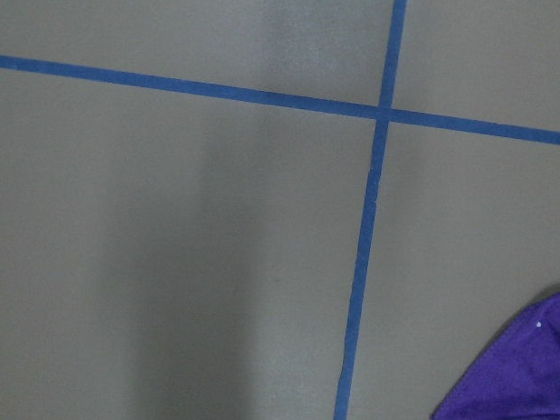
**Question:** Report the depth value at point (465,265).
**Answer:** 0.325 meters

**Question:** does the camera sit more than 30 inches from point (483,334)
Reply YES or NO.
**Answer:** NO

